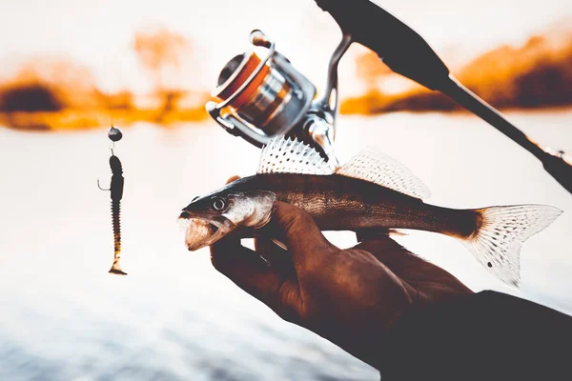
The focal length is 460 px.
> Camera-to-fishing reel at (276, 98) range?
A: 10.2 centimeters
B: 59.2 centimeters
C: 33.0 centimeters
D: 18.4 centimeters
C
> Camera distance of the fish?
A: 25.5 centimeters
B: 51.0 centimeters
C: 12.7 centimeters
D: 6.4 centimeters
A
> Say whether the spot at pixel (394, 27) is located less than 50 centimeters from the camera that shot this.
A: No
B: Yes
B
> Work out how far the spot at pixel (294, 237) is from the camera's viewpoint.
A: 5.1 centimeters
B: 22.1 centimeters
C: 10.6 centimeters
B
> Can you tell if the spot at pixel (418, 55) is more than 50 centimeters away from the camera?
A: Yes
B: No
B
